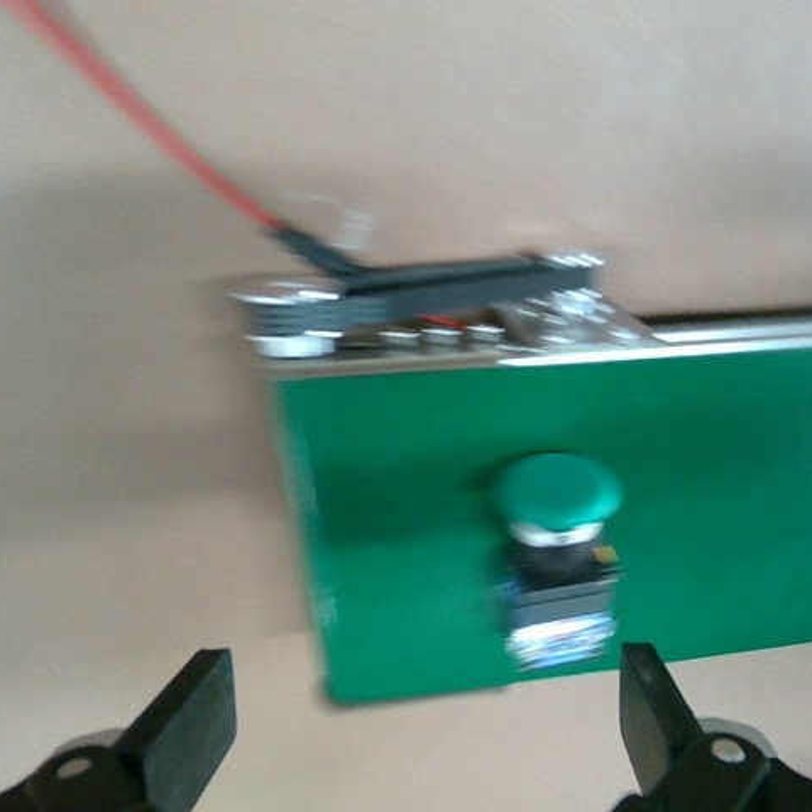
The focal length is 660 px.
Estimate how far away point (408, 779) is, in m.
0.41
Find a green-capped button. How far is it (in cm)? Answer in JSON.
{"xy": [555, 491], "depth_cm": 23.6}
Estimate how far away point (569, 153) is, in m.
0.26
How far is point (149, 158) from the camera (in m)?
0.24
